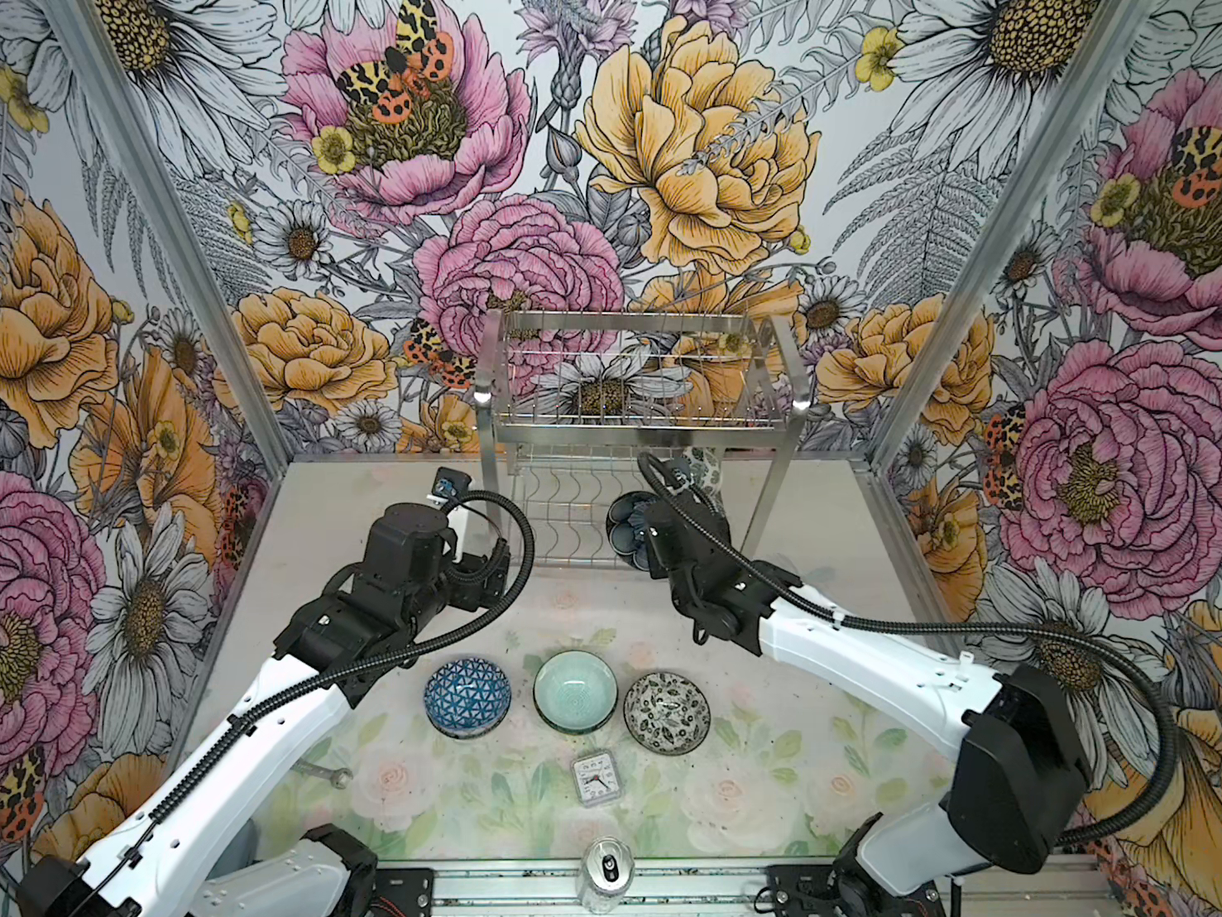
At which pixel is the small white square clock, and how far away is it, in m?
(597, 780), 0.826 m
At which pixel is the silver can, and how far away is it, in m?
(608, 864), 0.655 m
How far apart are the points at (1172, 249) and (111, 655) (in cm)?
132.9
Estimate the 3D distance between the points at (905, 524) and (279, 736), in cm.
115.2
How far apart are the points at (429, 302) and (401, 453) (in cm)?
34.9
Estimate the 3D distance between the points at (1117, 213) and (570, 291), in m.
0.698
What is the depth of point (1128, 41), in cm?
73.3
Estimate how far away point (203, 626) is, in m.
1.000
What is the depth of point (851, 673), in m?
0.524
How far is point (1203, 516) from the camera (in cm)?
66.1
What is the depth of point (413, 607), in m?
0.557
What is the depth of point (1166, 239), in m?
0.699
